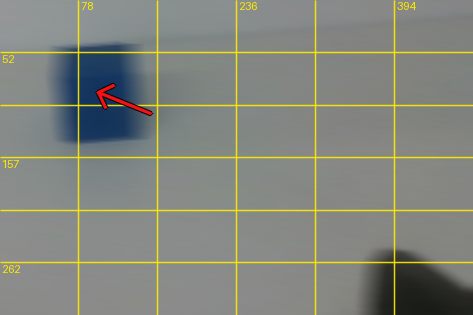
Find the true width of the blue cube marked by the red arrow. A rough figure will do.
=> 0.05 m.
